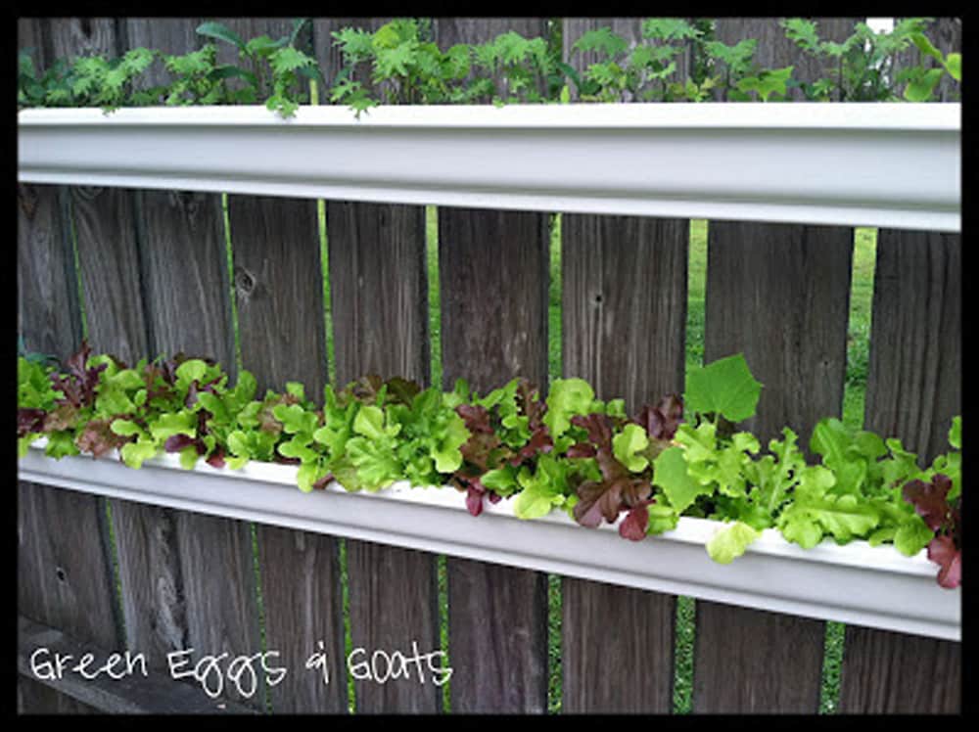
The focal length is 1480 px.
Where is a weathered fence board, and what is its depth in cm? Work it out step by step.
Location: (801, 389)
Endpoints: (762, 708), (776, 22)
Size in pixels = √((776 - 762)² + (708 - 22)²) = 686 px
Real size ≈ 76.0 cm
Depth = focal length × real size / size in pixels = 1480 × 76.0 / 686 = 164.0 cm
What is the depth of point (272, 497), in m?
1.75
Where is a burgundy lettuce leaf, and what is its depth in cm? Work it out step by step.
Location: (612, 480)
Endpoints: (597, 413), (613, 521)
Size in pixels = √((613 - 597)² + (521 - 413)²) = 109 px
Real size ≈ 11.5 cm
Depth = focal length × real size / size in pixels = 1480 × 11.5 / 109 = 156.1 cm
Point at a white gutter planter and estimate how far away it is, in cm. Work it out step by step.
Location: (532, 158)
Endpoints: (18, 144), (956, 171)
Size in pixels = √((956 - 18)² + (171 - 144)²) = 938 px
Real size ≈ 94.1 cm
Depth = focal length × real size / size in pixels = 1480 × 94.1 / 938 = 148.5 cm
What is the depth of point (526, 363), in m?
1.76
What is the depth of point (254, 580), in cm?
202.5
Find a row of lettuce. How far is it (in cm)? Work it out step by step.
Location: (518, 447)
Endpoints: (18, 392), (956, 495)
Size in pixels = √((956 - 18)² + (495 - 392)²) = 944 px
Real size ≈ 104.5 cm
Depth = focal length × real size / size in pixels = 1480 × 104.5 / 944 = 163.8 cm
